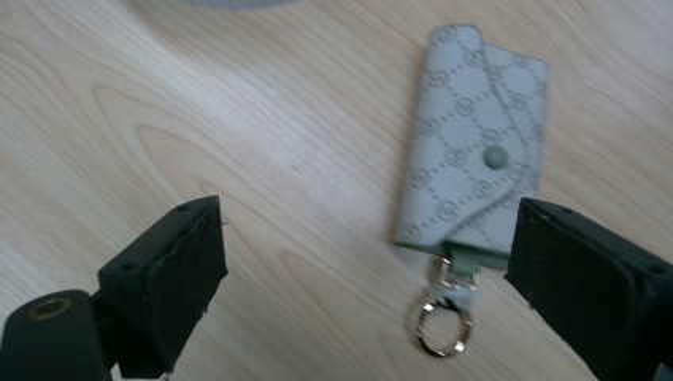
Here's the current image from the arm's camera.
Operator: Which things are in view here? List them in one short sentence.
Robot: In view are a patterned key pouch with a metal ring, a wood-grain surface, black gripper jaws and part of a grey object at the top edge.
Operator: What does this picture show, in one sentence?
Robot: A small patterned pouch with a ring attached lies on a light wood-grain surface, viewed between the dark jaws of a gripper.
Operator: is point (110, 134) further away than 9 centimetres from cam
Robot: yes
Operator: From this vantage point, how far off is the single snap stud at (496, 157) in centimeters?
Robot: 14.7 centimetres
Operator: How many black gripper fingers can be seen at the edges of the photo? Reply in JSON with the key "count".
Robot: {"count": 2}
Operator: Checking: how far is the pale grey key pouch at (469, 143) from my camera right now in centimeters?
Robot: 15.0 centimetres
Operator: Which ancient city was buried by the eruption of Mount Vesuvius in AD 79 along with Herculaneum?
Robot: Pompeii was buried by that eruption.
